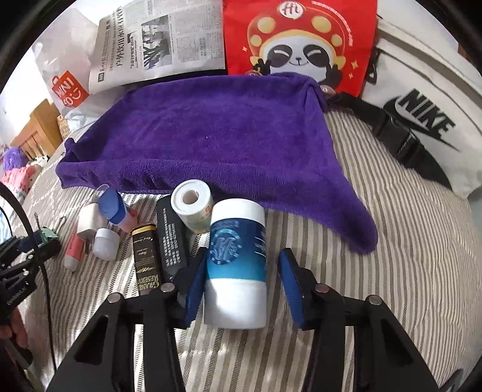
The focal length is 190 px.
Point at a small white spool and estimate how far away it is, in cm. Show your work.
Location: (191, 199)
Endpoints: (188, 227), (195, 179)
Size in the image = sqrt((195 - 188)^2 + (227 - 179)^2) = 49 px
Real size ≈ 3.4 cm
Depth = focal length * real size / size in the image = 190 * 3.4 / 49 = 13.2 cm
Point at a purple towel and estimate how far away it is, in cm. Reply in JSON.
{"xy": [255, 138], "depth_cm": 19.2}
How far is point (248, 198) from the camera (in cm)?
13.5
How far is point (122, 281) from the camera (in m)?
0.116
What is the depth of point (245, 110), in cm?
23.0
